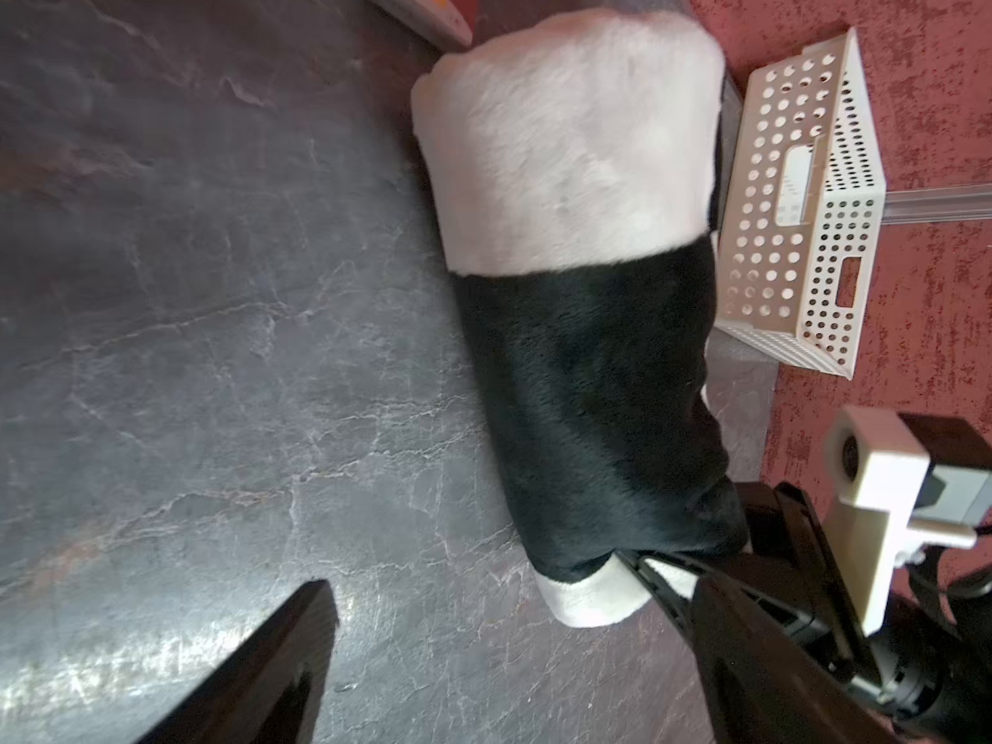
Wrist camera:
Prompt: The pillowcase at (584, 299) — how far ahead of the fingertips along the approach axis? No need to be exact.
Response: ~9 cm

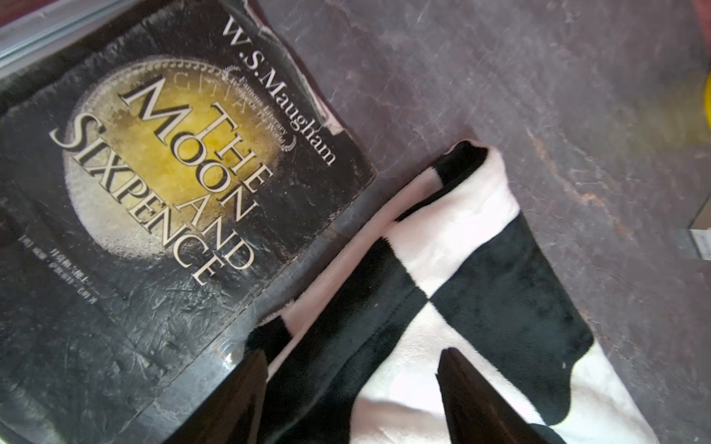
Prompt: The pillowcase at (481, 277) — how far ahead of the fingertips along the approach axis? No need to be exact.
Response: ~10 cm

